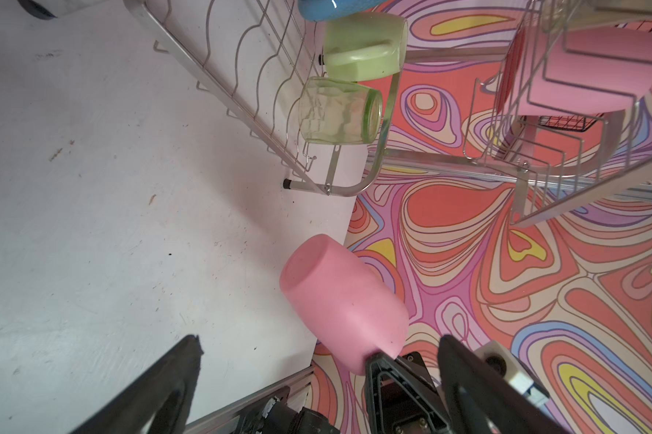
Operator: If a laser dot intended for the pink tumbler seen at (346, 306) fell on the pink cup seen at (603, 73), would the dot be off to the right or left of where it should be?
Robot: right
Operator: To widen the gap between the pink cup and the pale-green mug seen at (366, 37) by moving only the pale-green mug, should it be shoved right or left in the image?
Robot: left
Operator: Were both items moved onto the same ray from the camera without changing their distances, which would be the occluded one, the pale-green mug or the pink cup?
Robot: the pale-green mug
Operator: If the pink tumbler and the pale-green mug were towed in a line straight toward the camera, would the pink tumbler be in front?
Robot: yes
